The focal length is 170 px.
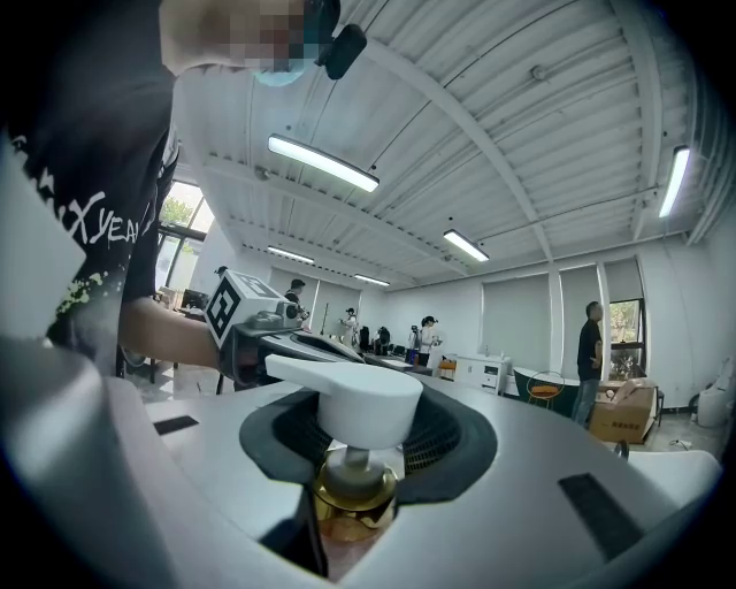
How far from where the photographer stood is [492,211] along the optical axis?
2273 mm

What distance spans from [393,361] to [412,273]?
3841 mm

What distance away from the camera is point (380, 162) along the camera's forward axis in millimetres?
1885

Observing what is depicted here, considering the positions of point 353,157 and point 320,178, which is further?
point 320,178

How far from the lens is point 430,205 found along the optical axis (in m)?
2.495

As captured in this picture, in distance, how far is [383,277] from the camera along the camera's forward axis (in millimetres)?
5682

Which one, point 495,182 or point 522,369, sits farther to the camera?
point 522,369

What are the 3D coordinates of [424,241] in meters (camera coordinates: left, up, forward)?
(-1.206, 1.096, 3.594)

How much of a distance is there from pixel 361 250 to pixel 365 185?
8.864 feet

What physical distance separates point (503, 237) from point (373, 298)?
4.533 metres

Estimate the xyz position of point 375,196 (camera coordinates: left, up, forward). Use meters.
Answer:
(-0.096, 1.485, 2.506)

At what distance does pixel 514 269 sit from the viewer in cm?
358.0

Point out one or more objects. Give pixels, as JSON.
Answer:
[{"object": "bottle", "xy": [352, 461]}]

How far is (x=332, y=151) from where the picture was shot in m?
1.778

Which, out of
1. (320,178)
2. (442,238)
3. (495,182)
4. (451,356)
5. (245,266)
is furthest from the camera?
(245,266)

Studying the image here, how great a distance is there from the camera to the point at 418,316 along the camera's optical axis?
5.785 metres

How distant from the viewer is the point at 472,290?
4.481 meters

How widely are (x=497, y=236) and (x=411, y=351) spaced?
273.1cm
